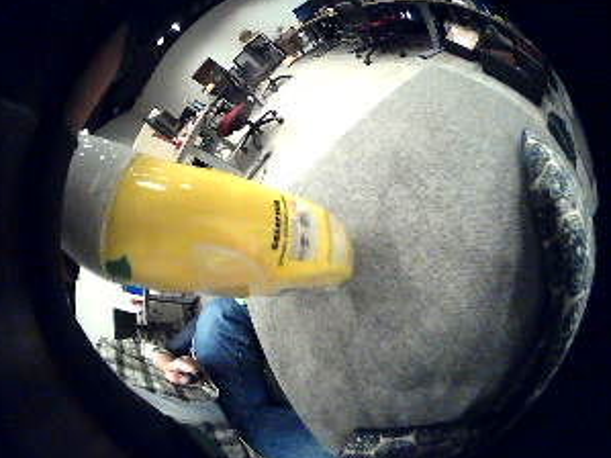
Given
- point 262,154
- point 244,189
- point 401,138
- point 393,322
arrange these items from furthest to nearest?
1. point 262,154
2. point 401,138
3. point 393,322
4. point 244,189

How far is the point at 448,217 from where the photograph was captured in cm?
8.2

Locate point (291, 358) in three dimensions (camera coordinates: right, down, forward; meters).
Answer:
(-0.016, 0.126, 0.122)

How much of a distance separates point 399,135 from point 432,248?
0.113 metres

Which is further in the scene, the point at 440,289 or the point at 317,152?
the point at 317,152

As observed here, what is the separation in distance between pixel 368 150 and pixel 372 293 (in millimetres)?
134

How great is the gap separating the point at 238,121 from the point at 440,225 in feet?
5.803

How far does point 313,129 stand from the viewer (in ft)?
3.826

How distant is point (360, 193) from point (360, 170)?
2.5 cm

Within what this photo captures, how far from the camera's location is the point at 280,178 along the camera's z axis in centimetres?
119.3

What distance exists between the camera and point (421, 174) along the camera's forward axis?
3.98 inches

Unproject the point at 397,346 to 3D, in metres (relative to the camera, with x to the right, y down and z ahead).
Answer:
(0.061, 0.081, 0.077)

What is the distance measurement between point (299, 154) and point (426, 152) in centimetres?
119.8

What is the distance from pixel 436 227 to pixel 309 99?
1988 mm

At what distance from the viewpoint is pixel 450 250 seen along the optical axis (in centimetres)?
7.6

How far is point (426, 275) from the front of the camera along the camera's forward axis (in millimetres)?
82

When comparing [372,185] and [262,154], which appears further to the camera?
[262,154]

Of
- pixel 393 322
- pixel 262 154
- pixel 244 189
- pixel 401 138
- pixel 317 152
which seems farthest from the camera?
pixel 262 154

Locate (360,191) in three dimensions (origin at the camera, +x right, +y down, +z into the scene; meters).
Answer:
(0.050, -0.034, 0.132)

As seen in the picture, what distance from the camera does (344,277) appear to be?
0.109 m

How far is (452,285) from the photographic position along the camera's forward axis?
0.069m

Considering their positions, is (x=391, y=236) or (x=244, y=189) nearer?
(x=244, y=189)

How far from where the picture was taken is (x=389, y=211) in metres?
0.112
